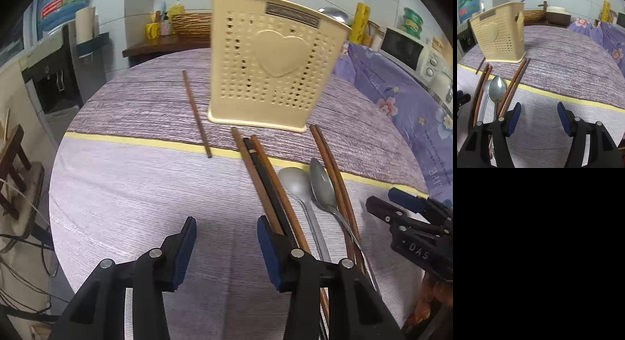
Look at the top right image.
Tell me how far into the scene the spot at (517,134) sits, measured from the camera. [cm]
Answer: 10.1 cm.
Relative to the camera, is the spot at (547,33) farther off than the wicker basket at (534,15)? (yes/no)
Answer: No.
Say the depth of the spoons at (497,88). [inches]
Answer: 5.4 in.
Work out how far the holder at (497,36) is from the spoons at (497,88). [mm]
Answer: 117 mm.
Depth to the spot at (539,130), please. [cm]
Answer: 10.6 cm.
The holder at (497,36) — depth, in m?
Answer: 0.137 m.
